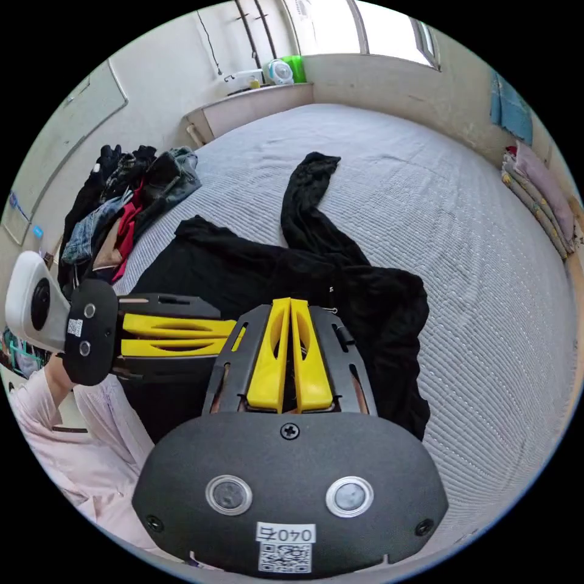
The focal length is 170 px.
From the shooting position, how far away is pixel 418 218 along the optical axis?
267 millimetres

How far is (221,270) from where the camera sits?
265 millimetres

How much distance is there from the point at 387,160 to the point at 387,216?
0.304 meters

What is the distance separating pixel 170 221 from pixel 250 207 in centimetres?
26.3

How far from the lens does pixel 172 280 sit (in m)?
0.277

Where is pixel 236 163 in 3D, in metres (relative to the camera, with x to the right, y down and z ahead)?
(-0.198, -0.472, 0.471)

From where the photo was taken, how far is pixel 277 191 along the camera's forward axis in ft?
1.146

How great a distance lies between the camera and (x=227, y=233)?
304mm

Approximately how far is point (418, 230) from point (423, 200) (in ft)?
0.401

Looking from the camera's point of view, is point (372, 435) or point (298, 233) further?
point (298, 233)

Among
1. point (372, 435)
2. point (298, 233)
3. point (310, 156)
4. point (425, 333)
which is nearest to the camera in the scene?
point (372, 435)

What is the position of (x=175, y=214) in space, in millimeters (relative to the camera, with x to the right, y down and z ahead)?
(-344, -243, 395)

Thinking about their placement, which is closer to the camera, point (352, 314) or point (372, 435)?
point (372, 435)

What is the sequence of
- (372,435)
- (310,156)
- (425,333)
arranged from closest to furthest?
1. (372,435)
2. (425,333)
3. (310,156)

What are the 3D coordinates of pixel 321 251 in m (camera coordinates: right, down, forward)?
(0.044, -0.069, 0.249)

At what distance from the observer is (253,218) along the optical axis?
0.319 meters

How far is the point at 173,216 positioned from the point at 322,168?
1.415 ft

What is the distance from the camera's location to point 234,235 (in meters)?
0.303

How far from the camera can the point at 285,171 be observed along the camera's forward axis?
0.391 meters

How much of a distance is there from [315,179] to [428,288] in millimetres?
326

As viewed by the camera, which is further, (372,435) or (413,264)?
(413,264)

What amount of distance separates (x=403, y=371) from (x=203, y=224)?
0.437 metres

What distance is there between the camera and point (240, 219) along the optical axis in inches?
12.75
